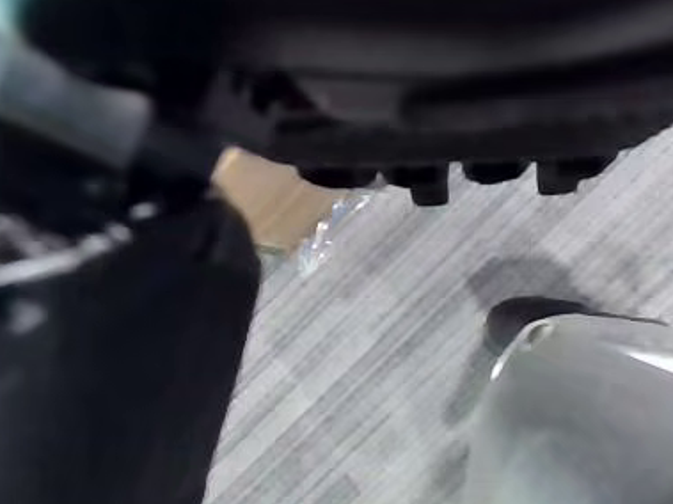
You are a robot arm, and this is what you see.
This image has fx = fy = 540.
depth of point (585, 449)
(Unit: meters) 0.117 meters
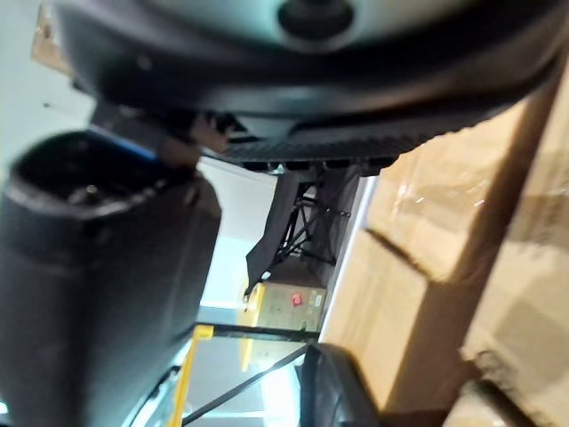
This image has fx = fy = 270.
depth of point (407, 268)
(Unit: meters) 0.263 meters
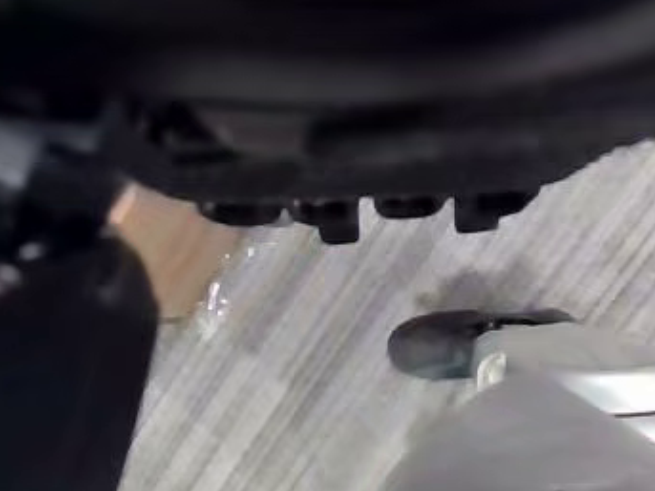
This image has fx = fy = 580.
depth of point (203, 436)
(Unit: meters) 0.694 meters
